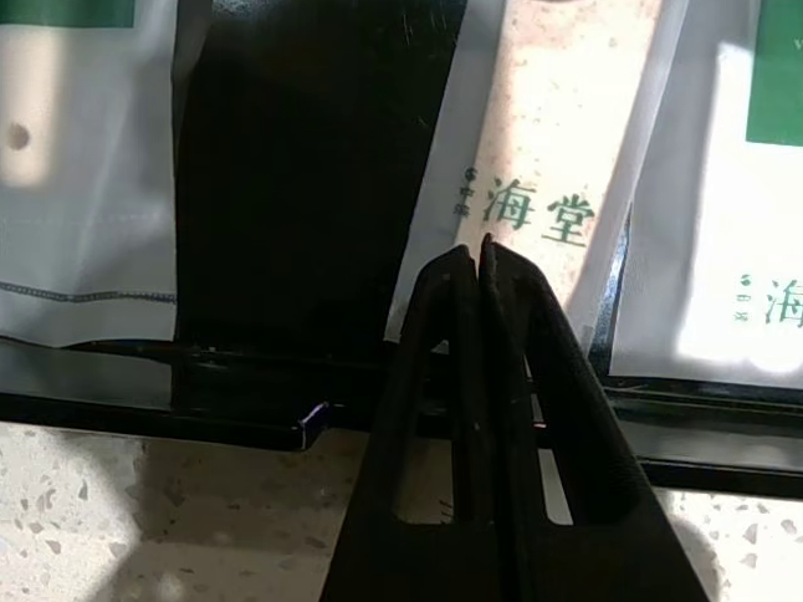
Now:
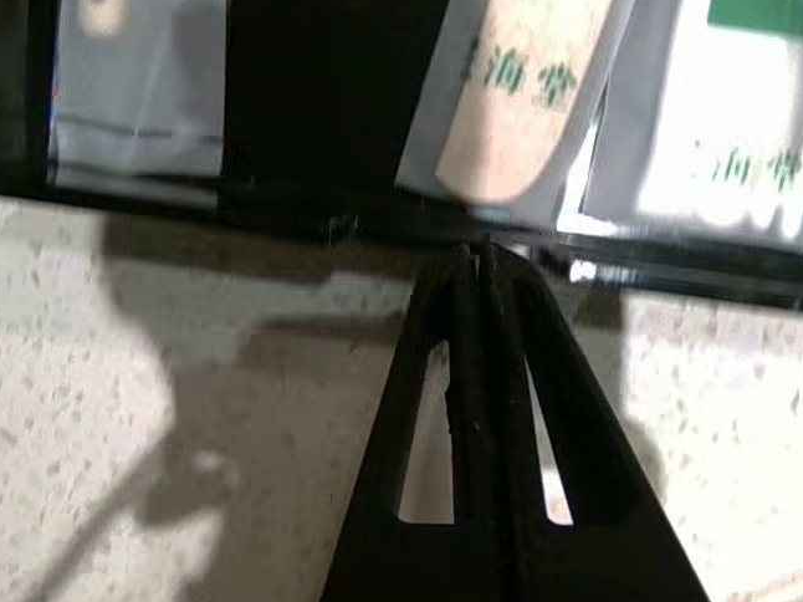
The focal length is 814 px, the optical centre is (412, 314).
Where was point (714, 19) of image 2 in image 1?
[752, 133]
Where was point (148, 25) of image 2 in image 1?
[79, 173]
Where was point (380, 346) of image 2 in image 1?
hidden
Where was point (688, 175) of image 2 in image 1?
[735, 317]
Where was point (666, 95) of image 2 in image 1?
[703, 224]
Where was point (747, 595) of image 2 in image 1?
out of view
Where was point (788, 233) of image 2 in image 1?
out of view
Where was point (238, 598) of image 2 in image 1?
out of view
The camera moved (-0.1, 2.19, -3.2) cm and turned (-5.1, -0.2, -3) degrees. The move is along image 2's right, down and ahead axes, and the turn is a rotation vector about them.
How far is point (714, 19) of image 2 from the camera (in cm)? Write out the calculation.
Match in image 1: (752, 133)
Lens distortion: small
With the camera's turn undone = (752, 133) rotated by (5.1, 0.2, 3) degrees = (774, 74)
Shift in x = 774 − 714 = 60 px
Pixels from centre = 774 − 412 = 362 px
Depth = (focal length × move right − pixels from centre × move ahead) / shift = (814 × (-0.1) − 362 × (-3.2)) / 60 = (-81.4 − (-1158.4)) / 60 = 1077 / 60 = 17.9 cm
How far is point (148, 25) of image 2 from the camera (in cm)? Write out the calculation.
Match in image 1: (79, 173)
Lens distortion: small
With the camera's turn undone = (79, 173) rotated by (5.1, 0.2, 3) degrees = (85, 80)
Shift in x = 85 − 148 = -63 px
Pixels from centre = 85 − 412 = -327 px
Depth = (focal length × move right − pixels from centre × move ahead) / shift = (814 × (-0.1) − (-327) × (-3.2)) / (-63) = (-81.4 − 1046.4) / (-63) = -1127.8 / (-63) = 17.9 cm
